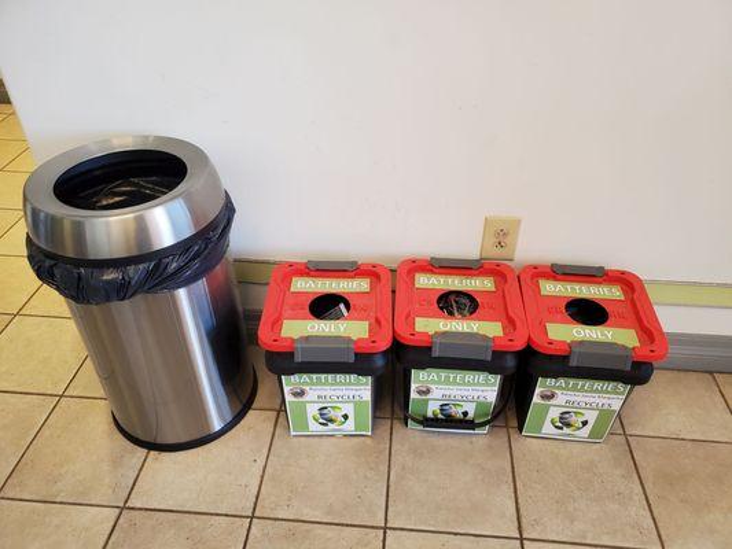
What does the cylindrical metal trash can seen at (147, 282) measure across? I need it in meters.
Answer:
0.30 metres
Am I right that the outlet cover plate is wider than 0.06 metres?
Answer:
yes
Tell me the actual length of the red bin lid seen at (589, 310). I need it in meters.
Answer:
0.29 metres
For my depth test, please say which of the trash can base and the cylindrical metal trash can seen at (147, 282) is the farther object.
Answer:
the trash can base
Where along the depth axis is the red bin lid seen at (589, 310), counting from the camera? I need it in meters.
Answer:
1.54 metres
How long is the cylindrical metal trash can seen at (147, 282) please? I need it in meters.
Answer:
0.58 metres
How long would the black trash bag be if I held it up to a ruler? I need it in meters.
Answer:
0.32 metres
